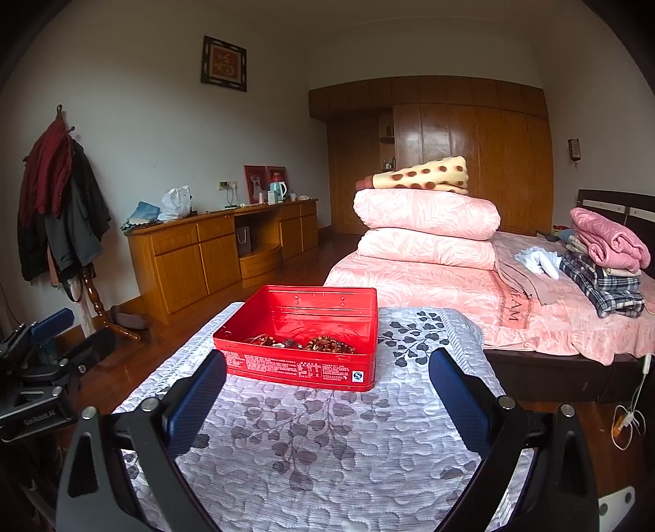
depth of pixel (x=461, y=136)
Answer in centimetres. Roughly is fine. 263 centimetres
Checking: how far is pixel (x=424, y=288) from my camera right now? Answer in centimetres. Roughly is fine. 85 centimetres
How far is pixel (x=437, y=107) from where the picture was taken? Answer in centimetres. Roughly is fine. 261 centimetres
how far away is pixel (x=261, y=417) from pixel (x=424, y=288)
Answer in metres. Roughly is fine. 0.73 metres
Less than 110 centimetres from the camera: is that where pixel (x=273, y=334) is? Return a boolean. true
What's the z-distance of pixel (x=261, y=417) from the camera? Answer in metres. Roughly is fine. 0.28 metres
